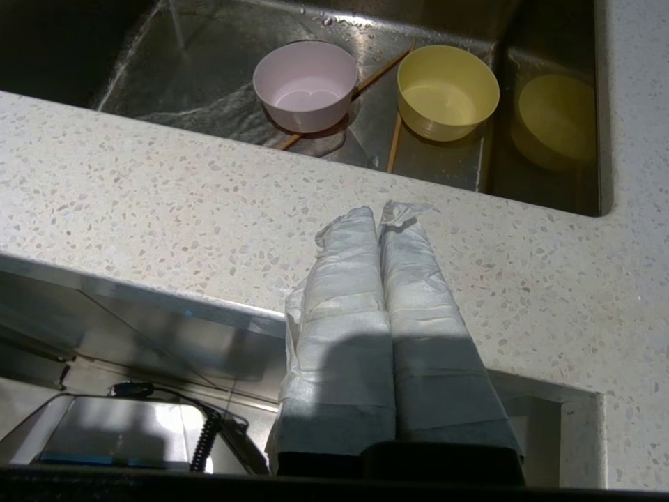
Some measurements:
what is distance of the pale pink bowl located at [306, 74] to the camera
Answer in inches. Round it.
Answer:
22 in.
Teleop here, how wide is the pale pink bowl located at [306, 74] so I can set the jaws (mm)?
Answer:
119 mm.
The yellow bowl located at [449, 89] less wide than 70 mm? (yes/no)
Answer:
No.
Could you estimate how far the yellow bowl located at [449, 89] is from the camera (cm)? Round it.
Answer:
55 cm.
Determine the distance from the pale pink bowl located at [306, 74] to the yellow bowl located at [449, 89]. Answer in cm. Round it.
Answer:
18 cm.
